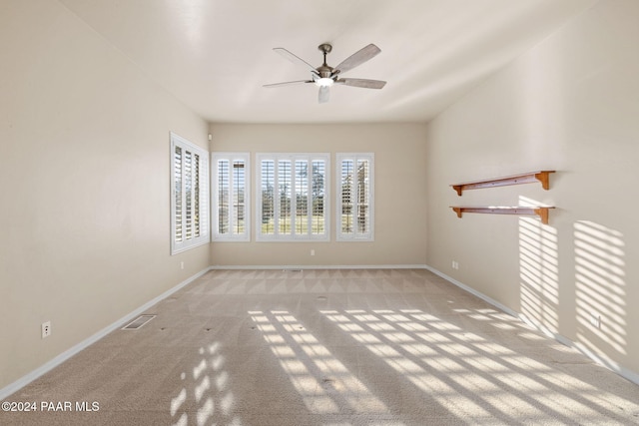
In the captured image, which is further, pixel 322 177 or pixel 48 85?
pixel 322 177

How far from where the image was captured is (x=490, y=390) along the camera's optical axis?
213 cm

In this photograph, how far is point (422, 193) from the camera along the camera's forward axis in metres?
6.28

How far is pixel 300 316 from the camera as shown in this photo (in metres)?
3.59

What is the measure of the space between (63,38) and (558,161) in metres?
4.66

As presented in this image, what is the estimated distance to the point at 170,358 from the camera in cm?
259

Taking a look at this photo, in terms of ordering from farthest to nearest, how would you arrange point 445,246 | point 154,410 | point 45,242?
point 445,246
point 45,242
point 154,410

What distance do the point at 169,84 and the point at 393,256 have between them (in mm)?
4990

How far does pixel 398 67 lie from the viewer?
369 cm

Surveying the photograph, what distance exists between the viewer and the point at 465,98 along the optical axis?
4637 millimetres

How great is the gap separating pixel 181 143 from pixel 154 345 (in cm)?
324

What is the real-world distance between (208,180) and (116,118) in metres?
2.80

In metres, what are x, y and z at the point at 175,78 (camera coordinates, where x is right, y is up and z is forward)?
(-1.91, 1.79, 3.98)

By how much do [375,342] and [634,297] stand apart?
2.02m

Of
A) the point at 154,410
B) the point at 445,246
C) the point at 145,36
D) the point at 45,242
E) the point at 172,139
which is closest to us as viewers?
the point at 154,410

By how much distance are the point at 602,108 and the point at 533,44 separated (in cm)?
115

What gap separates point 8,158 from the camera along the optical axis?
2127 millimetres

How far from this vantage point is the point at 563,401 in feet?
6.61

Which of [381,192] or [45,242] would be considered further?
[381,192]

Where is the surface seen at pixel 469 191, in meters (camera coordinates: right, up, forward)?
(2.31, 0.34, 4.61)

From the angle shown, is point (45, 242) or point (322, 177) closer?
point (45, 242)

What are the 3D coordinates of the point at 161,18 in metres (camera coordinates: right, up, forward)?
(-1.44, 1.78, 2.74)

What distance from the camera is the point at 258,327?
3.27 metres
